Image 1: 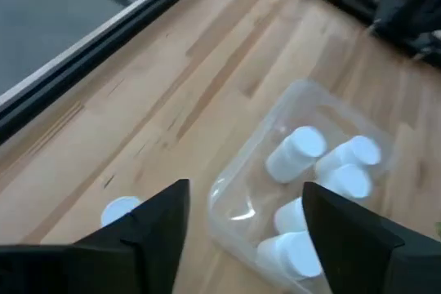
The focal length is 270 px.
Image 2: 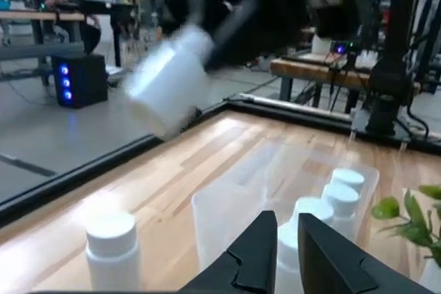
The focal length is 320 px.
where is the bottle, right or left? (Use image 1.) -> right
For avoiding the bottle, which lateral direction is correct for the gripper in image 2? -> right
